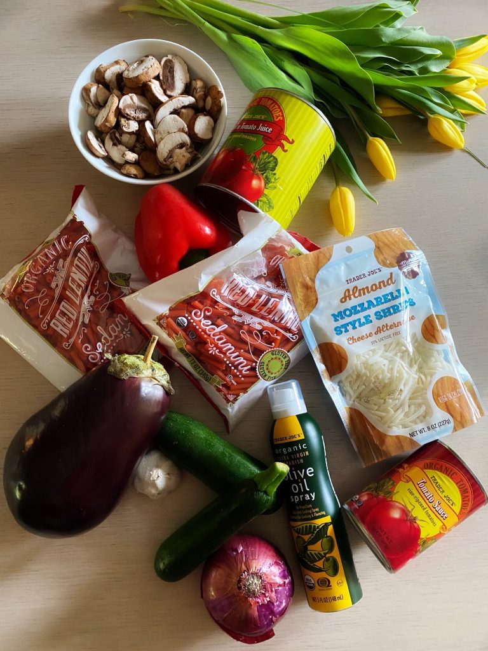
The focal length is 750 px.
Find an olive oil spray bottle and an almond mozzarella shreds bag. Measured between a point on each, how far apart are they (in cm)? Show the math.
Olive oil spray bottle: pixel (312, 505), depth: about 68.2 cm
Almond mozzarella shreds bag: pixel (382, 344), depth: about 70.3 cm
Offset across the image: about 15.9 cm
Depth offset = 70.3 - 68.2 = 2.1 cm
Total distance = sqrt(offset across the image^2 + depth offset^2) = sqrt(15.9^2 + 2.1^2) = 16.0 cm
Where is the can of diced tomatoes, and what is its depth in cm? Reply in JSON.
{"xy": [268, 158], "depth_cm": 67.2}
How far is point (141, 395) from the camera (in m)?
0.659
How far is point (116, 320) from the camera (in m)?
0.717
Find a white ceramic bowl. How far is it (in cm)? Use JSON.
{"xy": [133, 55], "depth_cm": 71.0}
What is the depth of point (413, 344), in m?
0.704
